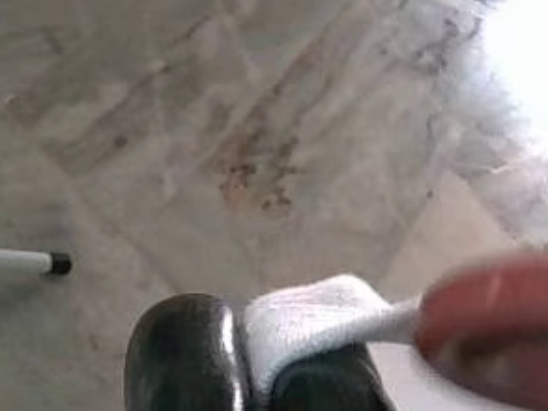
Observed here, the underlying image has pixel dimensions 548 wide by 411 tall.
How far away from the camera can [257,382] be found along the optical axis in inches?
2.98

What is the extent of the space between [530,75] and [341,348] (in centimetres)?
148.8

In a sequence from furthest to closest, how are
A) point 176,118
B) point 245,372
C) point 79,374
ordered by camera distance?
point 176,118 → point 79,374 → point 245,372

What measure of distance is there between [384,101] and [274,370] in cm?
128.2

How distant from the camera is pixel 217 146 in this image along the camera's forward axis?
1.17 m

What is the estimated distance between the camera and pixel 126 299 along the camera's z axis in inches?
37.14

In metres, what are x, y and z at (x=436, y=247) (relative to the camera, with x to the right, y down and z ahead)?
(0.231, 0.063, 1.119)

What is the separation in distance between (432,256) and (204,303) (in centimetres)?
105.0

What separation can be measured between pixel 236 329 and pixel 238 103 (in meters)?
1.19

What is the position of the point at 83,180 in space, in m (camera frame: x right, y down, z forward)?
(-0.271, -0.035, 1.069)

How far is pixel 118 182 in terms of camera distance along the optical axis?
1.08 metres

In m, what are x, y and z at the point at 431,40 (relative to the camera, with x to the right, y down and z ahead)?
(0.286, -0.301, 1.487)

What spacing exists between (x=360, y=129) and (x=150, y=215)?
1.309 ft

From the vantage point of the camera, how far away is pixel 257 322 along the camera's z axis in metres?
0.09

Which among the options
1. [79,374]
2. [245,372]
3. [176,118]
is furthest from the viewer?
[176,118]

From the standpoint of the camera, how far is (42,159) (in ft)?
3.55

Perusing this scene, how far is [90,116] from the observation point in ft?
3.81

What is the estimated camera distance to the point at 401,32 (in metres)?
1.49

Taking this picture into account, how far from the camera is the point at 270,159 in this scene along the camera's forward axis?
3.850 feet

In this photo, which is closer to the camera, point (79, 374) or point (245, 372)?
point (245, 372)

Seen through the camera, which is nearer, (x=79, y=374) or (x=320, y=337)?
(x=320, y=337)

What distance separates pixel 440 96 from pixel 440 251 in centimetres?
36.4
